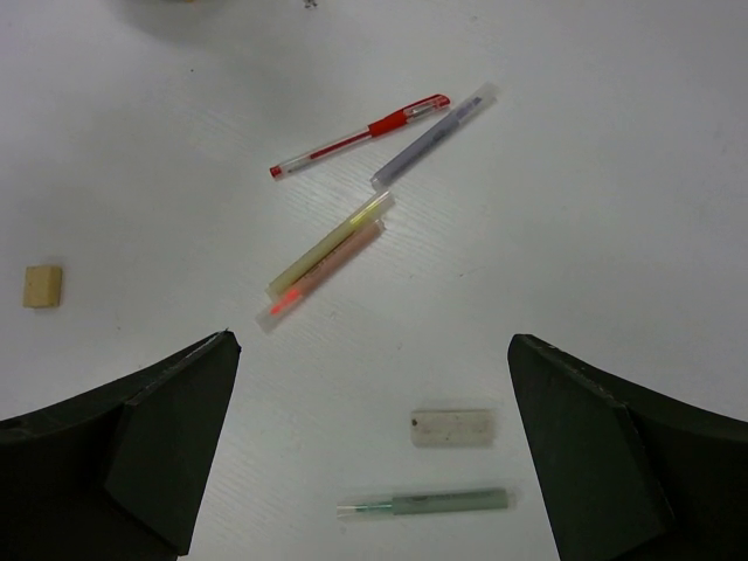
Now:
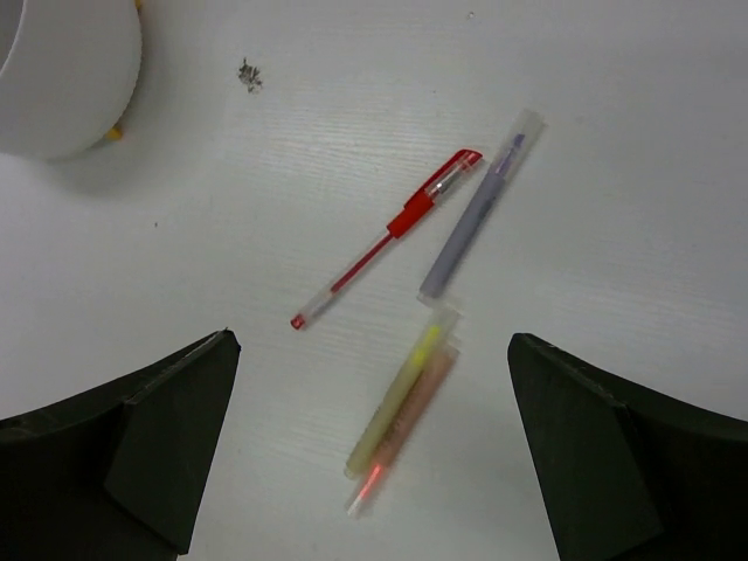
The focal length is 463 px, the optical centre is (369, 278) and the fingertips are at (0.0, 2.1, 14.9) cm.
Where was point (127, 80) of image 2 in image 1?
out of view
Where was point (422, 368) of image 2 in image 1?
[354, 229]
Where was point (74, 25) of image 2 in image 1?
out of view
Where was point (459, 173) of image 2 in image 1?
[431, 109]
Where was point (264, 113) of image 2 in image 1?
[310, 23]
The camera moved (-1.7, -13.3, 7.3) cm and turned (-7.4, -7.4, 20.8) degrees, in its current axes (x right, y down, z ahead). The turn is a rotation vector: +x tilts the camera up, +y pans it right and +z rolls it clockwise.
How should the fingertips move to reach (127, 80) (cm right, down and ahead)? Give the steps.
Match in image 1: out of view, so can't triangulate
Estimated depth ≈ 28.6 cm
Right of the camera ≈ -15.2 cm
Down from the camera ≈ -12.5 cm
Offset = (right, down, depth) − fingertips = (-15.2, -12.5, 28.6) − (0.0, 2.1, 14.9) = (-15.2, -14.6, 13.7) cm
Would closing now pinch that exact spot? no
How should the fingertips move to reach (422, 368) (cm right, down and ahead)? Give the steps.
Match in image 1: (354, 229)
Lens distortion: small
With the camera's turn undone = (354, 229) rotated by (7.4, 7.4, -20.8) degrees = (385, 166)
Disparity in y = 166 − 368 = -202 px
Pixels from centre = 166 − 278 = -112 px
Depth = (focal length × move down − pixels from centre × move ahead) / disparity = (463 × (-13.3) − (-112) × 7.3) / (-202) = (-6157.9 − (-817.6)) / (-202) = -5340.3 / (-202) = 26.4 cm
Right of the camera = (x − centre x) × depth / focal length = (422 − 369) × 26.4 / 463 = 3.0 cm
Down from the camera = (y − centre y) × depth / focal length = (368 − 278) × 26.4 / 463 = 5.1 cm
Offset = (right, down, depth) − fingertips = (3.0, 5.1, 26.4) − (0.0, 2.1, 14.9) = (3.0, 3.0, 11.5) cm
Would closing now pinch that exact spot? no
